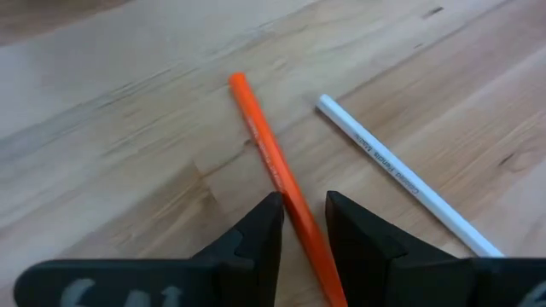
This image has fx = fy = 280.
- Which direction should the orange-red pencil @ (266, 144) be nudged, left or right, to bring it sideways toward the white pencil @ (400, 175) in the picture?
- Right
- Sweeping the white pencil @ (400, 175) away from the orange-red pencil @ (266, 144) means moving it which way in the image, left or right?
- Right
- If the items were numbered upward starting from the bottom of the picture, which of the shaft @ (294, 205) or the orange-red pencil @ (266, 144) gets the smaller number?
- The shaft
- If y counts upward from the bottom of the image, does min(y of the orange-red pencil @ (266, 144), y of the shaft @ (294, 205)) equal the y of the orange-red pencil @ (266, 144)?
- No
